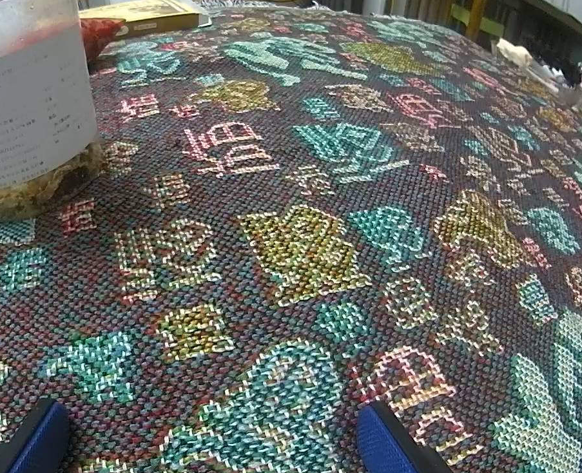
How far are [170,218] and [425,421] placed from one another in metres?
0.13

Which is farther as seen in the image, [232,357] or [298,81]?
[298,81]

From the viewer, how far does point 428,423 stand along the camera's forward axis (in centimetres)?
11.7

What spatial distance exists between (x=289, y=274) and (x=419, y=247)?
0.218 ft

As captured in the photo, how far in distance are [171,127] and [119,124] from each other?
0.03 m

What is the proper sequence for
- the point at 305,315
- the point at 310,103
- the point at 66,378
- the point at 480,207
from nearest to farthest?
the point at 66,378
the point at 305,315
the point at 480,207
the point at 310,103

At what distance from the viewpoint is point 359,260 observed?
6.51 inches

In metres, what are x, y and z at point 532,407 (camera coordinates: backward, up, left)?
(-0.125, -0.060, -0.100)

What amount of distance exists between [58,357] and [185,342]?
44 millimetres

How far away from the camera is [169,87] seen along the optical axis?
10.61 inches

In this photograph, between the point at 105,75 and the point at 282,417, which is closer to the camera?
the point at 282,417

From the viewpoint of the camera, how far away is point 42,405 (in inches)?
3.41

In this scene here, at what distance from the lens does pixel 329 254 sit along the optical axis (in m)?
0.16

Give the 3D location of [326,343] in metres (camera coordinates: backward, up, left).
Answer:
(-0.133, -0.036, -0.013)

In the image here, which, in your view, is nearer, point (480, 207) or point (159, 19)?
point (480, 207)

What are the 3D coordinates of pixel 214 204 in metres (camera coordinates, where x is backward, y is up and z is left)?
(-0.178, 0.015, 0.034)

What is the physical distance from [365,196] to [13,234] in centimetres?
17.2

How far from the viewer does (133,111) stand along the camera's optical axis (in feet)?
0.78

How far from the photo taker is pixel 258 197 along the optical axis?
0.610 feet

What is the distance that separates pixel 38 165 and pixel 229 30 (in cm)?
32.3

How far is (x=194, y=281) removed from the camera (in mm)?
145

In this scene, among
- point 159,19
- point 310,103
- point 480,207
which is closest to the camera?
point 480,207

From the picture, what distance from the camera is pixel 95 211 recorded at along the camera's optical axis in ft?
0.55
